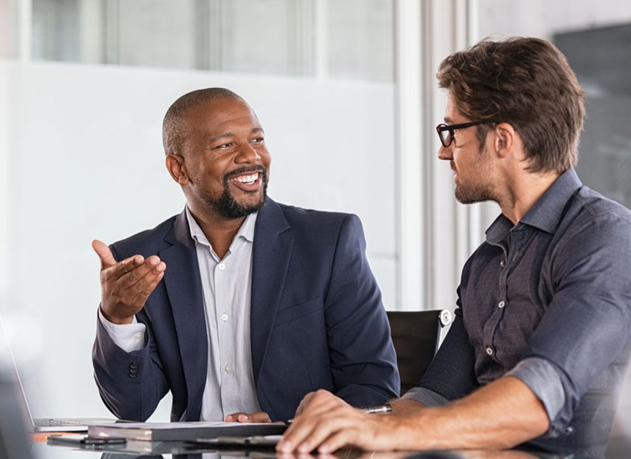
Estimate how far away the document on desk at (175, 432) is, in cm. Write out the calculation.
Edge pixels: (87, 430), (285, 430)
Physical size ≈ 29.9 cm
Size in pixels = 285 − 87 = 198 px
Focal length ≈ 1930 px
Distance = focal length × physical size / size in pixels = 1930 × 29.9 / 198 = 291.4 cm
